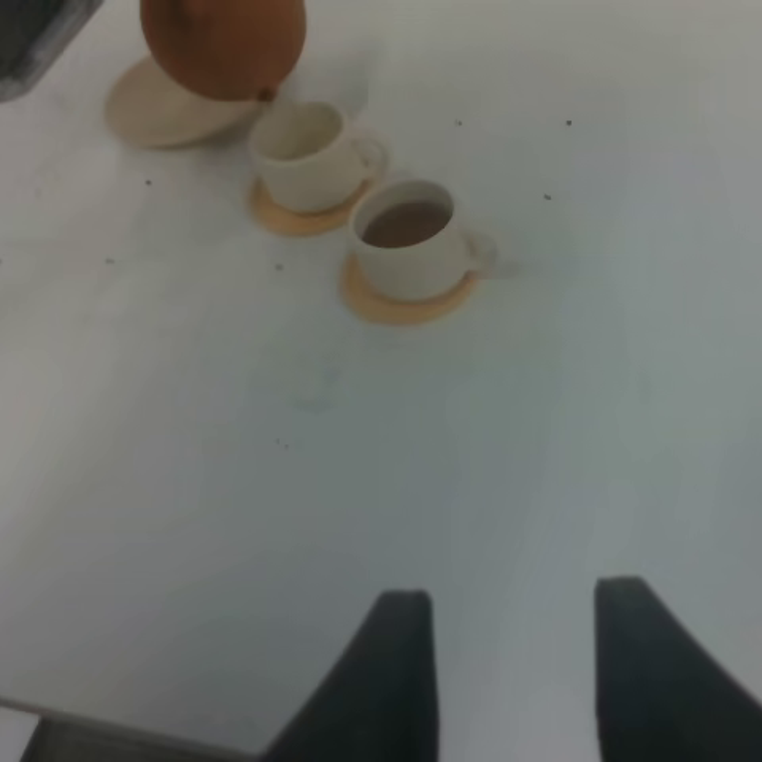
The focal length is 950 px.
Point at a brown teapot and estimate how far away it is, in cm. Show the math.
Location: (224, 48)
Opposite edges: (151, 50), (300, 50)
Span in the image = 300 - 151 = 149 px
Actual span ≈ 8.9 cm
Depth = focal length * actual span / span in the image = 950 * 8.9 / 149 = 56.7 cm
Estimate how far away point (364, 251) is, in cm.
49.2
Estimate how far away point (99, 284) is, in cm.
56.0
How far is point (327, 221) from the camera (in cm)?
56.8
